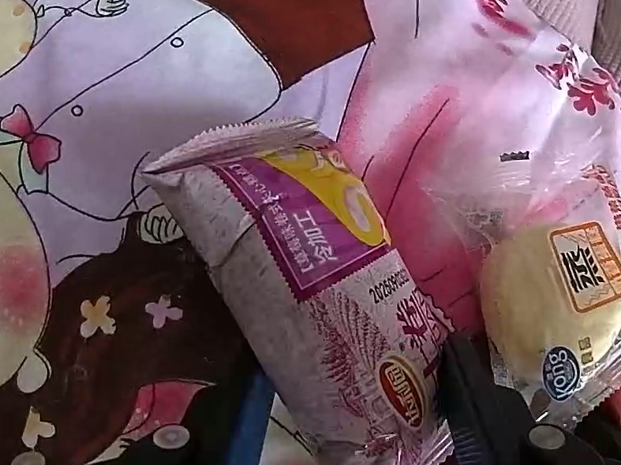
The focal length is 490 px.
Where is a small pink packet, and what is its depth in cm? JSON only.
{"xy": [291, 238], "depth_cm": 9.9}
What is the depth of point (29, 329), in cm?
11.9
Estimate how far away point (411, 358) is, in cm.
10.4
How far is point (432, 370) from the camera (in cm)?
10.7
